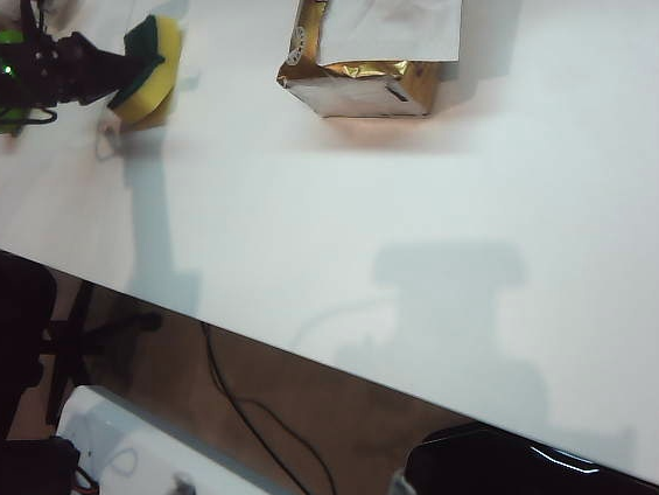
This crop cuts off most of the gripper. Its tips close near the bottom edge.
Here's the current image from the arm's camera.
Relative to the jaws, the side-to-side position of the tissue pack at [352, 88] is 0.3 inches to the right.
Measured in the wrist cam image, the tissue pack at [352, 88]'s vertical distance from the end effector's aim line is 0.3 inches up.
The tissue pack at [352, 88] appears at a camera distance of 13.2 inches.
